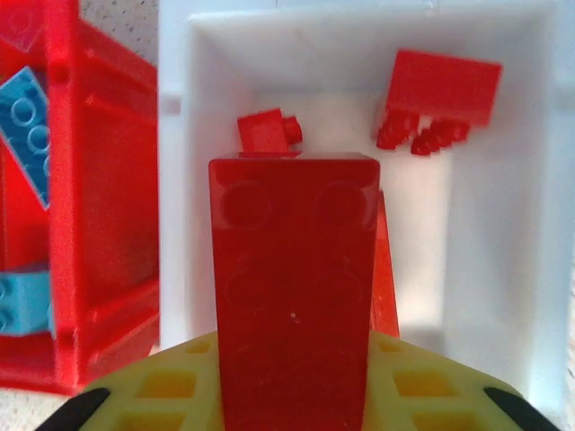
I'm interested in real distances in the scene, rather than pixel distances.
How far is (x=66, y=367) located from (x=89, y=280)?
3.0 cm

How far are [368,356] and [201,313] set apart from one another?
65mm

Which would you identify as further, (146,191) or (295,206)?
(146,191)

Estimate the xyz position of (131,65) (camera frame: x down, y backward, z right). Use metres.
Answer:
(-0.063, -0.142, -0.064)

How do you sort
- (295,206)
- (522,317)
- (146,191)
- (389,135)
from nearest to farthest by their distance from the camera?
(295,206), (522,317), (389,135), (146,191)

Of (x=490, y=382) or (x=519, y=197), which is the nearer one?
(x=490, y=382)

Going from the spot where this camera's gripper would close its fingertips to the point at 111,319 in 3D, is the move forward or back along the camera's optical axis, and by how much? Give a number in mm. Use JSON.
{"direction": "forward", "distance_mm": 38}

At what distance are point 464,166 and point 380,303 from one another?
71 millimetres

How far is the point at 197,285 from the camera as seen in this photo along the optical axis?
4.52 inches

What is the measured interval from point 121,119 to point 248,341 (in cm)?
10.7

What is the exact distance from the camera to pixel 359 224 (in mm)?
59

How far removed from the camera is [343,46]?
11.5cm

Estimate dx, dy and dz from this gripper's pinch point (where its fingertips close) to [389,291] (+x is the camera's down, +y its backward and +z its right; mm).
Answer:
(-5, -52, 40)

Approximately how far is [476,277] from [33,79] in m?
0.220

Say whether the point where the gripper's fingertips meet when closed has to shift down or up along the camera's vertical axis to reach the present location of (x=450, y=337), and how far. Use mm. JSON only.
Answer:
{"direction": "down", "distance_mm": 23}

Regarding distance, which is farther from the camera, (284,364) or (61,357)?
(61,357)

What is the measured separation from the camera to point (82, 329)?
4.64 inches

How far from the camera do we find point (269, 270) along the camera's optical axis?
6.3 centimetres

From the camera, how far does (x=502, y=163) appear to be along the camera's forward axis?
0.118m

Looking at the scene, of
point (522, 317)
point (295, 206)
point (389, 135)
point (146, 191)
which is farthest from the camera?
point (146, 191)

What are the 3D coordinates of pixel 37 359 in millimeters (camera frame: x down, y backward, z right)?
(68, -168, -122)

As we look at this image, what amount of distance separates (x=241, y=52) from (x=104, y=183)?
6.8 centimetres

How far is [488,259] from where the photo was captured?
129mm

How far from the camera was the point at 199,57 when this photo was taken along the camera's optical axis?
0.109m

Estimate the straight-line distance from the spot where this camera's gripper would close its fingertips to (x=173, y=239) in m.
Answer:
0.050

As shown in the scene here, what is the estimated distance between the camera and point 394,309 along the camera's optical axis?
145 mm

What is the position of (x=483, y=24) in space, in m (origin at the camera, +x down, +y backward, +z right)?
(-0.056, -0.099, 0.056)
